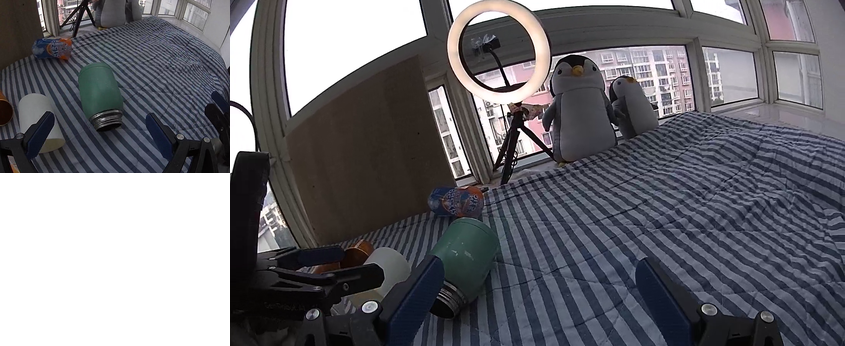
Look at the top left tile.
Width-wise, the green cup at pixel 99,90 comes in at 7 centimeters.
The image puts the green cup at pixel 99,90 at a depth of 19 centimeters.
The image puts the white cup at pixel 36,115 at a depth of 15 centimeters.
